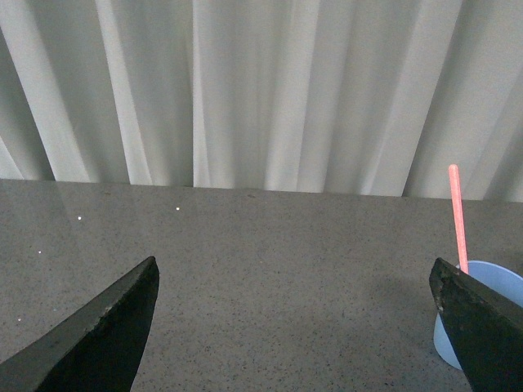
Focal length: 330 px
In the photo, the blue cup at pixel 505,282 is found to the right of the gripper.
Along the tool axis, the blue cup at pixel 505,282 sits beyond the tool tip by 0.17 m.
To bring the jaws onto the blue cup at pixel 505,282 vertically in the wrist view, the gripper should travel 0.17 m down.
